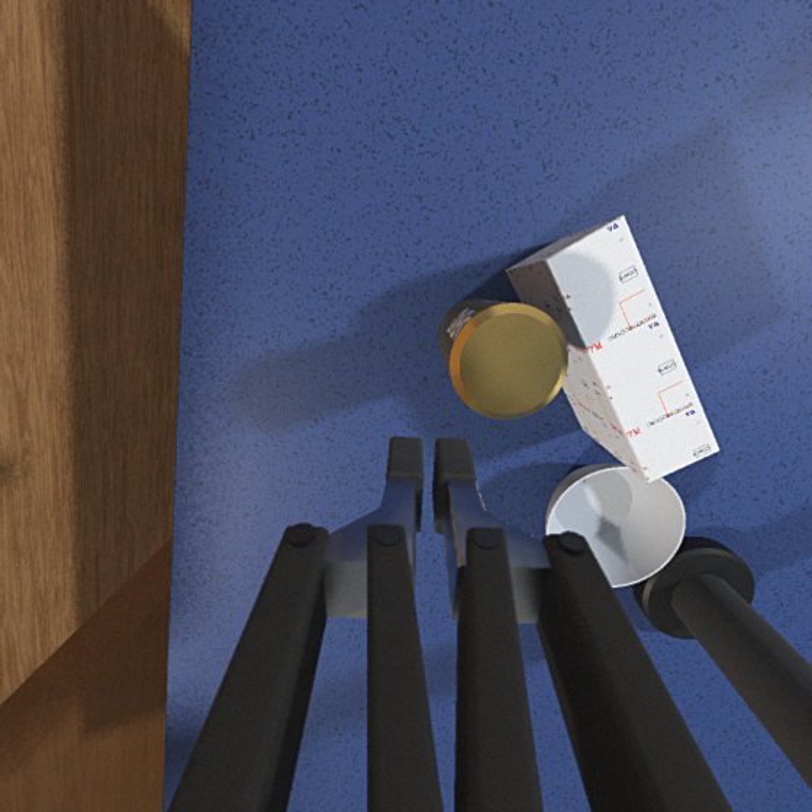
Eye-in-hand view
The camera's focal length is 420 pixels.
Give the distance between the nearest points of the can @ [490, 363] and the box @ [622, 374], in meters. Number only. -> 0.015
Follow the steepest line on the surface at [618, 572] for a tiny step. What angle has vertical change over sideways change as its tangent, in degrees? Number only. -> 73
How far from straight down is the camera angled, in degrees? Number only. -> 15
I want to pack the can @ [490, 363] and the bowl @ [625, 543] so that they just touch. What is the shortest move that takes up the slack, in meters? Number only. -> 0.092
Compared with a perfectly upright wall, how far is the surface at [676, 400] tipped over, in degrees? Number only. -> 90
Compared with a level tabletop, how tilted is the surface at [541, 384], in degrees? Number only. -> 0
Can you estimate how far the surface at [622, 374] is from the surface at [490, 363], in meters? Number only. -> 0.084
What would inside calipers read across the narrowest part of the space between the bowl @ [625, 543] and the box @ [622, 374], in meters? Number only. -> 0.013
